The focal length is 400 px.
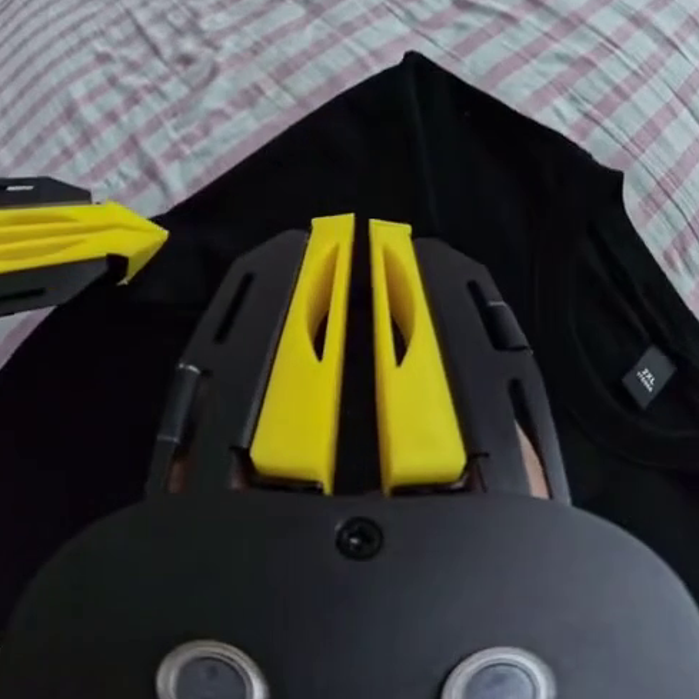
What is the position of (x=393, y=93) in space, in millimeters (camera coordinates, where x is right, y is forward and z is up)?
(29, 224, 166)

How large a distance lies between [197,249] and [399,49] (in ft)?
0.70

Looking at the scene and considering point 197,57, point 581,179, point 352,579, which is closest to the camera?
point 352,579

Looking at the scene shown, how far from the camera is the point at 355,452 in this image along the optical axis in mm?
232

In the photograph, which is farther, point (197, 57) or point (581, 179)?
point (197, 57)

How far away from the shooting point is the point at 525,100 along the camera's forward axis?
0.756 ft

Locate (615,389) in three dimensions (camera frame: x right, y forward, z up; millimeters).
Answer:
(165, 224, -35)

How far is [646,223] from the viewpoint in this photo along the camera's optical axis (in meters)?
0.22

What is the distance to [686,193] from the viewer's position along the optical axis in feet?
0.71

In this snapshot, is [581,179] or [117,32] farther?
[117,32]

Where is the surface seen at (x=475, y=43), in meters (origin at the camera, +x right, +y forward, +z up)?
(0.100, 0.236, 0.230)

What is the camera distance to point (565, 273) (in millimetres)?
223

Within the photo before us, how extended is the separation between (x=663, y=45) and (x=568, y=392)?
31.2 cm

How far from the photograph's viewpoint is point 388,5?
24.0 centimetres

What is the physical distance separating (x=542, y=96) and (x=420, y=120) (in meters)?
0.10

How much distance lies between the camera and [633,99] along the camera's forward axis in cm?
21.6

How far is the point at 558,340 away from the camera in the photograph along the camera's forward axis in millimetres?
226

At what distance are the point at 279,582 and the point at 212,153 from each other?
0.28 metres

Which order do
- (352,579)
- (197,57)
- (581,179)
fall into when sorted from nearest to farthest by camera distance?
(352,579), (581,179), (197,57)

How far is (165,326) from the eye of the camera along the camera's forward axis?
24.4 centimetres

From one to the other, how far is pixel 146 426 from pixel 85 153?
22.3 centimetres

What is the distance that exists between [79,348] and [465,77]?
34.5 centimetres
